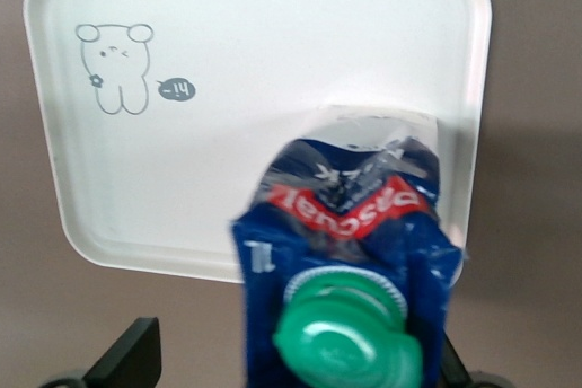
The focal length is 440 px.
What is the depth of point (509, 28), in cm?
25.4
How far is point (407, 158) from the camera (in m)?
0.152
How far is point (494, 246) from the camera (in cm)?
29.2
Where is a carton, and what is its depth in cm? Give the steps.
Pixel: (343, 240)
Opposite edges: (243, 274), (451, 292)
Apparent size = √((451 − 243)² + (292 − 274)²) = 209 px
Actual size ≈ 5.2 cm
Distance from the camera = focal length × actual size / apparent size = 440 × 5.2 / 209 = 10.9 cm
